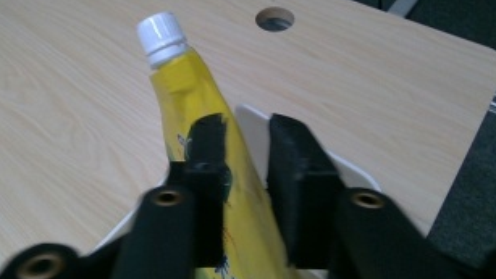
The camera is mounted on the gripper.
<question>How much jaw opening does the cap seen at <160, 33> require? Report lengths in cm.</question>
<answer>1.9 cm</answer>
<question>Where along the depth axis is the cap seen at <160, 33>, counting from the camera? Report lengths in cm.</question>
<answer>15.2 cm</answer>
